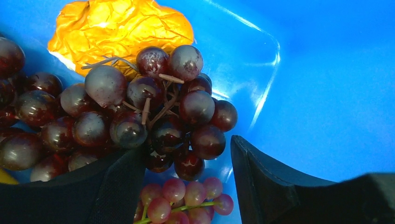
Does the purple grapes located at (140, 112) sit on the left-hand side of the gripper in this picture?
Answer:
Yes.
